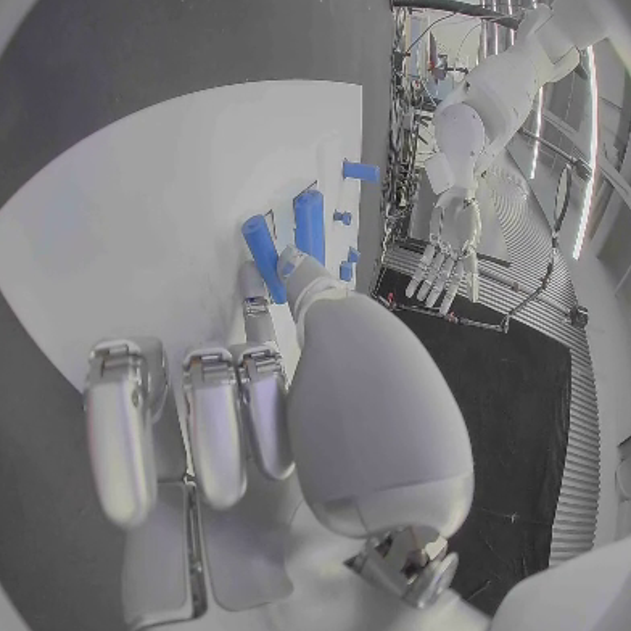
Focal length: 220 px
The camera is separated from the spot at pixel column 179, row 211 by 93 millimetres.
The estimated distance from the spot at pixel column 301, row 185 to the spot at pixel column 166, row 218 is 129 millimetres.
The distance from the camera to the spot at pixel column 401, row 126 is 563 millimetres.
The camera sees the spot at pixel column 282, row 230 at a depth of 176 millimetres.
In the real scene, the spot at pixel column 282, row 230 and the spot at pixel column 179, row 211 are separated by 94 millimetres, point to point.
